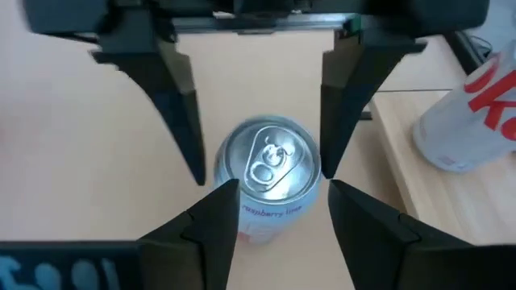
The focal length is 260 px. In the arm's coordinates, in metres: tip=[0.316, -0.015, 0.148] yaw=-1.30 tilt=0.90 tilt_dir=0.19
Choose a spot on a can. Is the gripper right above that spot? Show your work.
Can: at (270, 171)
Where the gripper would land: (275, 214)
Gap right in the picture ≈ -0.004 m
Gap up in the picture ≈ 0.021 m
Picture right, in the arm's axes = (cos(yaw), sin(yaw)) = (cos(-1.30), sin(-1.30)) = (0.267, -0.964)
Picture up, in the arm's axes = (-sin(yaw), cos(yaw)) = (0.964, 0.267)
Move = gap right × picture right + gap up × picture up = -0.004 × (0.267, -0.964) + 0.021 × (0.964, 0.267) = (0.019, 0.009) m
New position = tip + move = (0.316, -0.015) + (0.019, 0.009) = (0.335, -0.006) m
Length of the move = √(0.019² + 0.009²) = 0.021 m
Lined up (within 0.02 m)? 0.021 ≥ 0.02, so no
